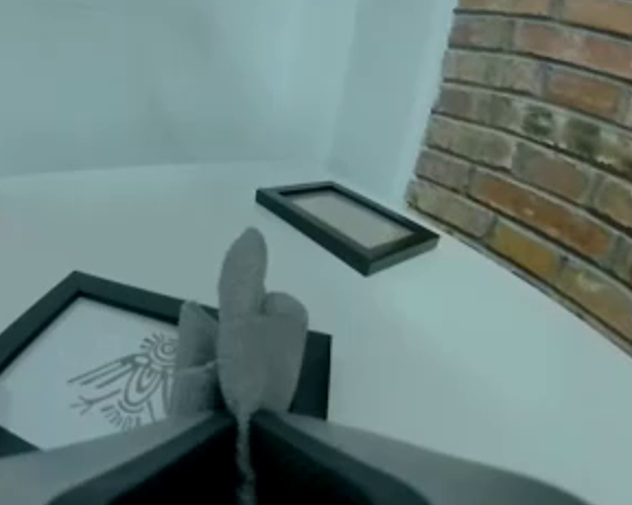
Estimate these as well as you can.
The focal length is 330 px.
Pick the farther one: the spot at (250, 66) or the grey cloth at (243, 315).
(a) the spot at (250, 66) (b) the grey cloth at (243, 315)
(a) the spot at (250, 66)
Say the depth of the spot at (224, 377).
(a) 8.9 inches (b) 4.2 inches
(b) 4.2 inches
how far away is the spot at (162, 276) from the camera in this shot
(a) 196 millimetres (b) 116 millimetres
(a) 196 millimetres
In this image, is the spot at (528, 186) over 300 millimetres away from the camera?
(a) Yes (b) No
(a) Yes
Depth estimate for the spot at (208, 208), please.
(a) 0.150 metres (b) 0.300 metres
(b) 0.300 metres
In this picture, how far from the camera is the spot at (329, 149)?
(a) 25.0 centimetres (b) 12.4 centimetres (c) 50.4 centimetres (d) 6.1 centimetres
(c) 50.4 centimetres
